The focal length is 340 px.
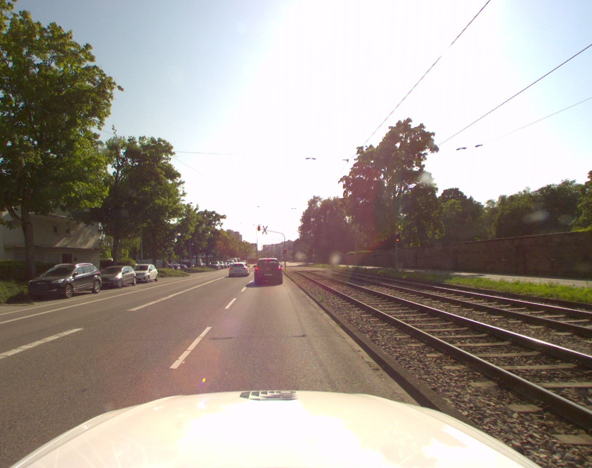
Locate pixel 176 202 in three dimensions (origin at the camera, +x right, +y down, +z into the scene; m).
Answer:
(-14.43, -3.69, 40.14)

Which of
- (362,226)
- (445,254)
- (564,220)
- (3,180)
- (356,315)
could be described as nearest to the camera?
(356,315)

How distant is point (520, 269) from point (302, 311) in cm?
1643

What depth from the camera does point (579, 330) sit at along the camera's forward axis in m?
7.04

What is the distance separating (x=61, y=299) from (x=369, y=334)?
1559 centimetres

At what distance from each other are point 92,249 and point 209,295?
2680 cm

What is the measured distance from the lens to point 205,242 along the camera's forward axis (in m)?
59.2

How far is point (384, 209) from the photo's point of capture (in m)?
41.6

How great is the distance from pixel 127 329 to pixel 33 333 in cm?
204

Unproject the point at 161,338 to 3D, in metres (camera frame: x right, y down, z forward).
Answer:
(-2.61, 1.98, 6.27)

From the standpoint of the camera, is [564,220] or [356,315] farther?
[564,220]

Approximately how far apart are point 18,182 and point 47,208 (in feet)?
6.15

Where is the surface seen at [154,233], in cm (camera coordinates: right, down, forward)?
(-1617, -1, 3767)

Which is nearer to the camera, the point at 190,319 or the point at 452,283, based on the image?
the point at 190,319

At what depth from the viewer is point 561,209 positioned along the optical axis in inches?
3095

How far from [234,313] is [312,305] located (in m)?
2.73

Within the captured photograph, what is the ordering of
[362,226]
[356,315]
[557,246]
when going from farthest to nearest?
[362,226] → [557,246] → [356,315]

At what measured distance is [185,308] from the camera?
1041 centimetres

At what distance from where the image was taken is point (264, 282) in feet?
74.7

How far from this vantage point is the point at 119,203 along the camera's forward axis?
2628cm

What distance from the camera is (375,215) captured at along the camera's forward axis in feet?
129

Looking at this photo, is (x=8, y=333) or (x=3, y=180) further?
(x=3, y=180)

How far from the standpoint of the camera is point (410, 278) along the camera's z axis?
21096 mm
